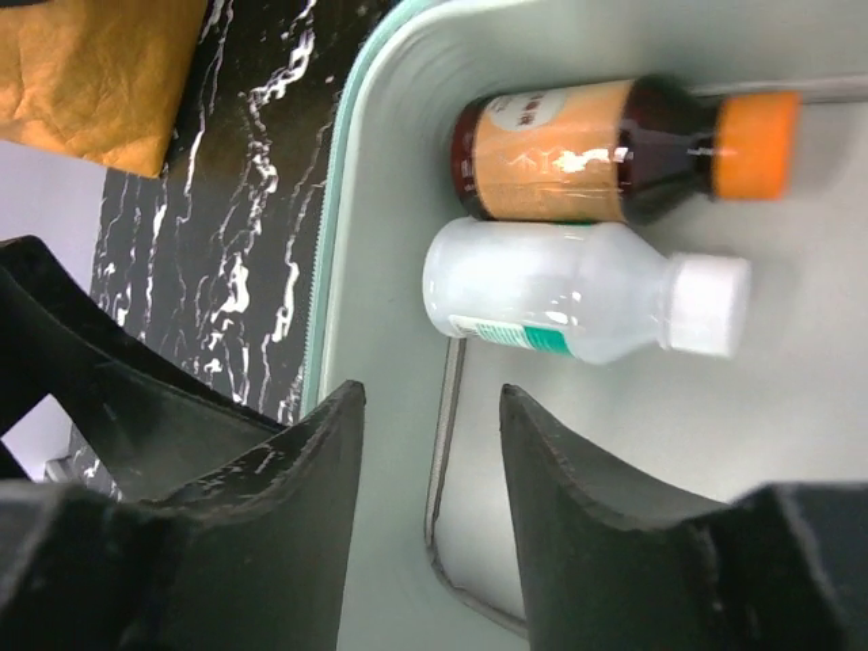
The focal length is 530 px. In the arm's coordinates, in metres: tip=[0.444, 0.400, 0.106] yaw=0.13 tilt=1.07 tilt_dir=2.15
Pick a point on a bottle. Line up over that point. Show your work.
Bottle: at (619, 149)
Going straight down, the gripper lands at: (558, 384)
Offset right in the picture ≈ 0.043 m
Offset up in the picture ≈ 0.071 m
Picture right, in the arm's axes = (cos(yaw), sin(yaw)) = (cos(0.13), sin(0.13)) = (0.992, 0.130)
Picture up, in the arm's axes = (-sin(yaw), cos(yaw)) = (-0.130, 0.992)
Move = offset right * picture right + offset up * picture up = 0.043 * (0.992, 0.130) + 0.071 * (-0.130, 0.992) = (0.033, 0.076) m
Target = tip + move = (0.444, 0.400) + (0.033, 0.076) = (0.477, 0.476) m
Distance to move = sqrt(0.033^2 + 0.076^2) = 0.083 m
Already lined up (within 0.02 m)? 0.083 >= 0.02, so no
